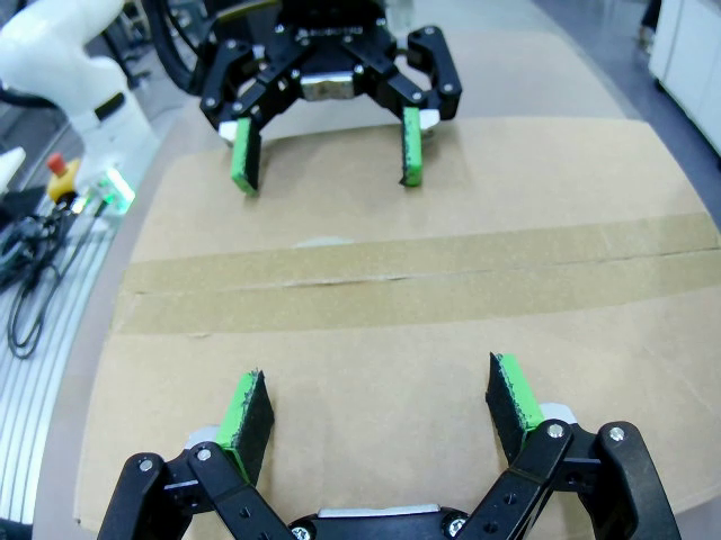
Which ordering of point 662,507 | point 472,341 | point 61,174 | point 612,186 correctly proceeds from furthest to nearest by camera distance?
point 61,174, point 612,186, point 472,341, point 662,507

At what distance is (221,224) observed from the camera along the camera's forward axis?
23.1 cm

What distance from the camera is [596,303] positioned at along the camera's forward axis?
0.169 meters

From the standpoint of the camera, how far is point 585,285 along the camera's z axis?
6.80 inches

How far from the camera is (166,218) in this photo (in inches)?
9.58

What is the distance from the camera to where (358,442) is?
137mm

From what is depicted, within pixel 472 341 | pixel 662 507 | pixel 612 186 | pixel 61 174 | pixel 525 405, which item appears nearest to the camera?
pixel 662 507

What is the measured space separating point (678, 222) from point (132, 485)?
27.9 cm

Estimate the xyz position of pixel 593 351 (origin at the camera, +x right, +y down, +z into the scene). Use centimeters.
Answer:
(9.1, 3.0, 14.5)

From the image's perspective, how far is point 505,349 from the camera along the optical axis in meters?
0.151

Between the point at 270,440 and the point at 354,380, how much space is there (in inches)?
1.53

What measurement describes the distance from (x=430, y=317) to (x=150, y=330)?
132 mm

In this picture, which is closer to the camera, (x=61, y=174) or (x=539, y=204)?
(x=539, y=204)

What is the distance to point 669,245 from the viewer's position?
18.1 centimetres

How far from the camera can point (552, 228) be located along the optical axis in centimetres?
19.6

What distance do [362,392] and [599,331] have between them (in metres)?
0.108

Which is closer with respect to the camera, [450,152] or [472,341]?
[472,341]

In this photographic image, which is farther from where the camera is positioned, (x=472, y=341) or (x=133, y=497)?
(x=472, y=341)

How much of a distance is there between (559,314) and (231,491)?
0.141 metres

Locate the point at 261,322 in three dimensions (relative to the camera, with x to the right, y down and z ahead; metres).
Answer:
(-0.045, 0.019, 0.173)

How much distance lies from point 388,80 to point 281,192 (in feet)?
0.301

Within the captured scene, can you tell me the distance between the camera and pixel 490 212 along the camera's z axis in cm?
20.7

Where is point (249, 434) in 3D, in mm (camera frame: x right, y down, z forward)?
(-35, 47, 113)
